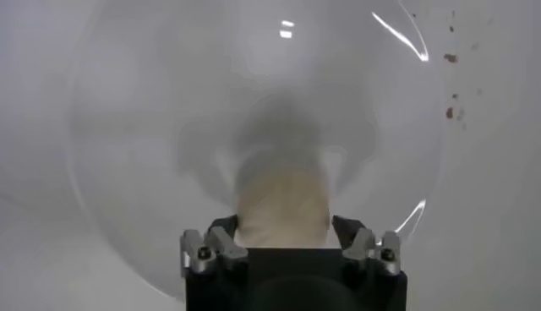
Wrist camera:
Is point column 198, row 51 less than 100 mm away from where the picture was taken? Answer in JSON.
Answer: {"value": false}
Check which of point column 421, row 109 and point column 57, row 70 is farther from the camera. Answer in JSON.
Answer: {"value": "point column 421, row 109"}
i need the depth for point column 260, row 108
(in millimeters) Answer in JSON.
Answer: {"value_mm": 245}
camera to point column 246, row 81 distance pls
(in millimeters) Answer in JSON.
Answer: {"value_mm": 242}
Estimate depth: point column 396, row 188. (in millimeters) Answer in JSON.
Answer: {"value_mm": 265}
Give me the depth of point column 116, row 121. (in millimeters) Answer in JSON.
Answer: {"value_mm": 223}
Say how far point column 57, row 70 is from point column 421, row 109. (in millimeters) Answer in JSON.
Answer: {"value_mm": 316}
